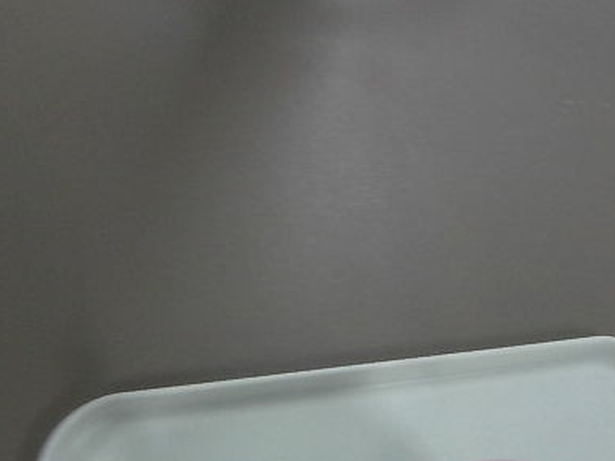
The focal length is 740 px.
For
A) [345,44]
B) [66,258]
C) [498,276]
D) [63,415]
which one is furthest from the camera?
[345,44]

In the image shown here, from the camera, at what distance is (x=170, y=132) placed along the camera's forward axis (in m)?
0.393

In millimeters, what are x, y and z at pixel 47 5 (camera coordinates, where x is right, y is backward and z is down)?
(-138, -411, -120)

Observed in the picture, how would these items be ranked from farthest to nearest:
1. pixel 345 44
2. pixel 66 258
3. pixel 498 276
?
pixel 345 44
pixel 498 276
pixel 66 258

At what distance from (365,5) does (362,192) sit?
13.3cm

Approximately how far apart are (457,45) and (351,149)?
11.2 centimetres

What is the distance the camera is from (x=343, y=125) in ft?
1.370

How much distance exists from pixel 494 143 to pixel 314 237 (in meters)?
0.131

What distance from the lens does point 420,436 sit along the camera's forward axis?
354mm

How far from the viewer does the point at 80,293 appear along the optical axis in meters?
0.349

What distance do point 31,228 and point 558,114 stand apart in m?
0.309

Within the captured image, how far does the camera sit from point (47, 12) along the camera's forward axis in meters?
0.409

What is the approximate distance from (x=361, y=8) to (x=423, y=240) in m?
0.158

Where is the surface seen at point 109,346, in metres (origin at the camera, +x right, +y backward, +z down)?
(-0.087, -0.341, 0.051)

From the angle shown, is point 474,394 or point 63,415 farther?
point 474,394

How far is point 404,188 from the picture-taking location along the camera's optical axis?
0.409 meters

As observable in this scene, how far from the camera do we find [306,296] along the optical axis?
1.214ft

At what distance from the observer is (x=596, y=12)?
1.660 feet

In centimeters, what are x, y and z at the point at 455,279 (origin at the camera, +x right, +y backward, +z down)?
(7.9, -39.2, 2.6)

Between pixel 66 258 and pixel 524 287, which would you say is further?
pixel 524 287

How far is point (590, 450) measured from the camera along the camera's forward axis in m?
0.366

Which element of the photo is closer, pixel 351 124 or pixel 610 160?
pixel 351 124

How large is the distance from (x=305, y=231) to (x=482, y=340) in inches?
4.25
